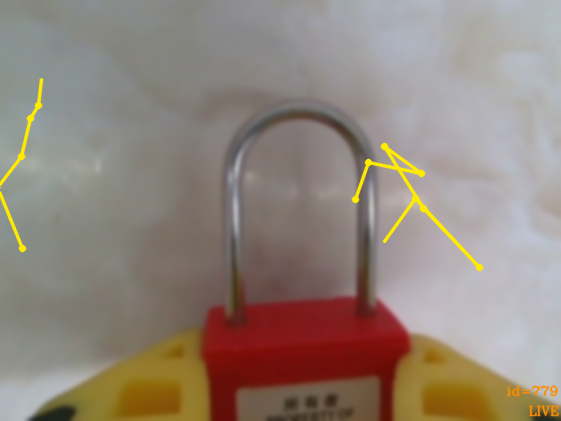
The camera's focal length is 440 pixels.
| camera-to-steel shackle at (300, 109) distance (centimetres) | 8.2 |
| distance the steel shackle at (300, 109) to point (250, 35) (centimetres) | 2.5 |
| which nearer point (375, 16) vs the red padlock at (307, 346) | red padlock at (307, 346) |
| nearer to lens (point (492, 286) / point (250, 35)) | point (250, 35) |
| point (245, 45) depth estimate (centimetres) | 9.5 |
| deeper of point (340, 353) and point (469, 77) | point (469, 77) |
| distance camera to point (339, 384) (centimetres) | 8.2 |
